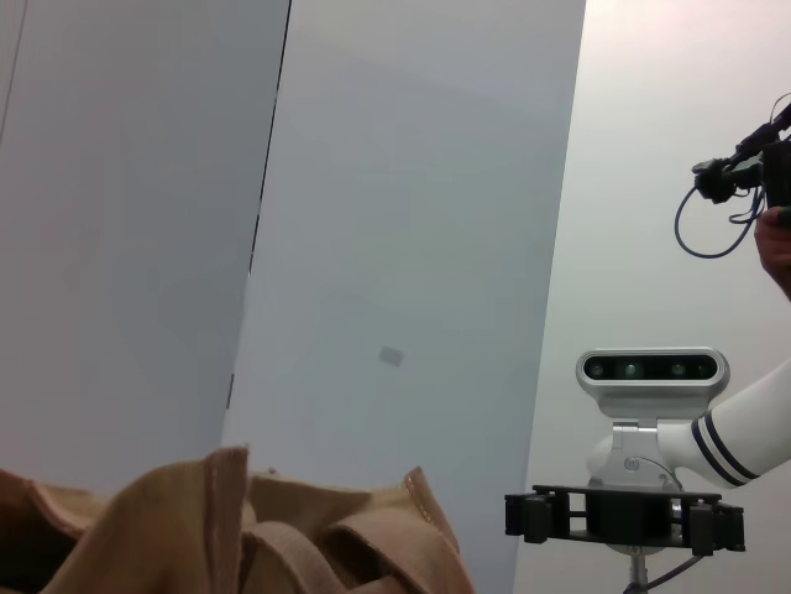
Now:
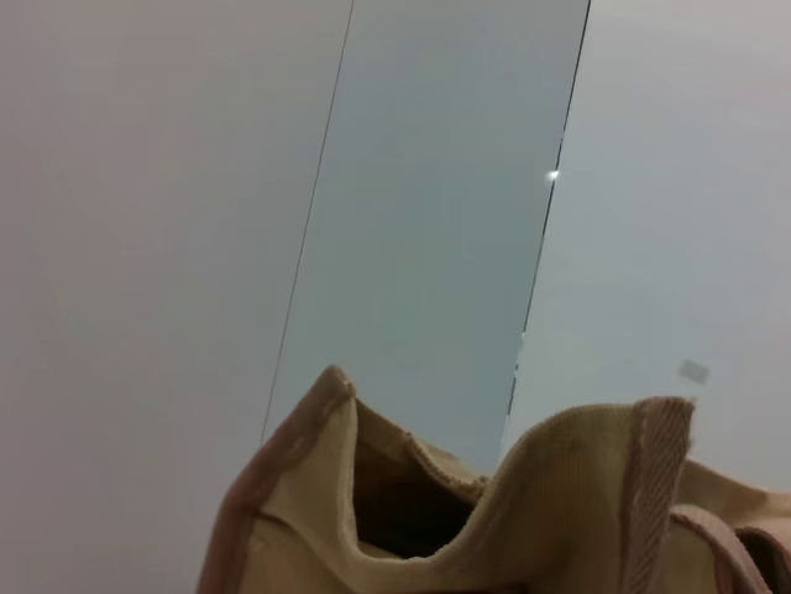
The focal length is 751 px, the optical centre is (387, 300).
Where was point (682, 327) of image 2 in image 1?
[383, 318]
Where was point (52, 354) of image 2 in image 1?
out of view
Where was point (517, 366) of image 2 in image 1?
[236, 364]
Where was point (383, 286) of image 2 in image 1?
[79, 298]
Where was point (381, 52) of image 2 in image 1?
[59, 61]
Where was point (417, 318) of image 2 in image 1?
[121, 327]
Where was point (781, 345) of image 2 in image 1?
[463, 330]
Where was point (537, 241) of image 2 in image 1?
[249, 243]
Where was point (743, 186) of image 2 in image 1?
[427, 192]
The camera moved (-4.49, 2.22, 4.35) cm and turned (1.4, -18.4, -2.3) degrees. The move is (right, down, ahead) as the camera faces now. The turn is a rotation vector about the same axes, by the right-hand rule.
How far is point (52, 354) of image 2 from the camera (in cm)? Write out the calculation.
Same point in image 1: out of view, so can't triangulate
Estimated depth: about 46.2 cm
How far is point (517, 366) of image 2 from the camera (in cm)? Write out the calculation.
Same point in image 1: (236, 364)
Lens distortion: small
With the camera's turn undone = (236, 364) rotated by (-1.4, 18.4, 2.3) degrees = (477, 381)
Disparity in x = 477 - 517 = -40 px
Pixels from centre = 477 - 387 = 90 px
Depth = (focal length * move right - pixels from centre * move ahead) / disparity = (751 * (-4.49) - 90 * 4.35) / (-40) = (-3371.99 - 391.5) / (-40) = -3763.49 / (-40) = 94.1 cm
